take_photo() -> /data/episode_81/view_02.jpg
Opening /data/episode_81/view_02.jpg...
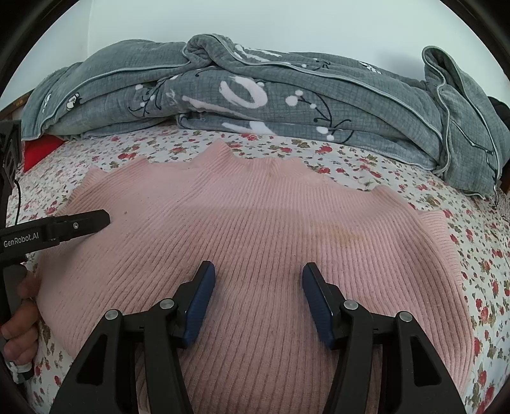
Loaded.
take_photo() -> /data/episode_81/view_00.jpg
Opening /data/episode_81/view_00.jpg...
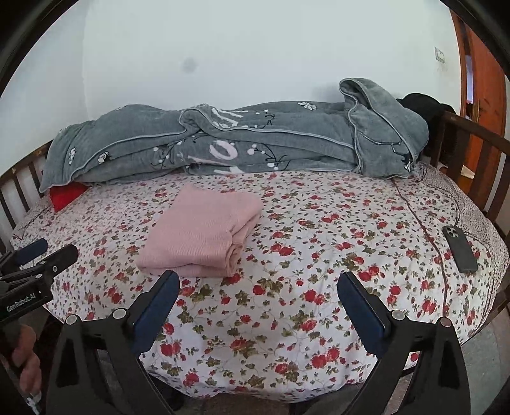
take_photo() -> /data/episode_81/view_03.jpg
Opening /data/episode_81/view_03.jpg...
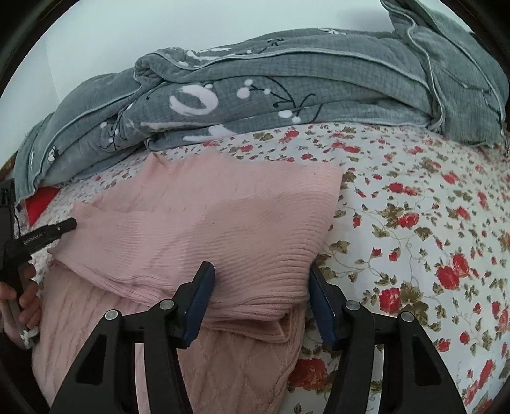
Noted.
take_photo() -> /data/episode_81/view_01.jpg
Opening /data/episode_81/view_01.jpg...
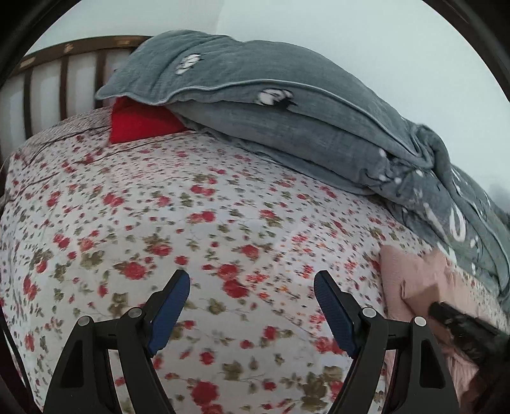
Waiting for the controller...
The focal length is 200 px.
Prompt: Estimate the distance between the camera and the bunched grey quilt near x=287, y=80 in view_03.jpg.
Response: Measured from the camera, the bunched grey quilt near x=287, y=80 in view_03.jpg is 261 millimetres away.

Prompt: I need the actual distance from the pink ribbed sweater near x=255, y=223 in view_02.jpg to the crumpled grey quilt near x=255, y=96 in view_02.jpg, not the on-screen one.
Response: From the pink ribbed sweater near x=255, y=223 in view_02.jpg to the crumpled grey quilt near x=255, y=96 in view_02.jpg it is 284 millimetres.

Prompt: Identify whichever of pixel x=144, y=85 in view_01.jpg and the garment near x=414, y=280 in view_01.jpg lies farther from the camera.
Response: Checking pixel x=144, y=85 in view_01.jpg against the garment near x=414, y=280 in view_01.jpg, the farther from the camera turns out to be pixel x=144, y=85 in view_01.jpg.

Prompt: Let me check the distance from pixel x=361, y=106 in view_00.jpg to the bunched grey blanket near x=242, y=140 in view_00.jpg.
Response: The segment joining pixel x=361, y=106 in view_00.jpg and the bunched grey blanket near x=242, y=140 in view_00.jpg has a length of 455 millimetres.

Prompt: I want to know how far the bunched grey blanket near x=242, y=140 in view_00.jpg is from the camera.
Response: Relative to the camera, the bunched grey blanket near x=242, y=140 in view_00.jpg sits at a depth of 625 millimetres.

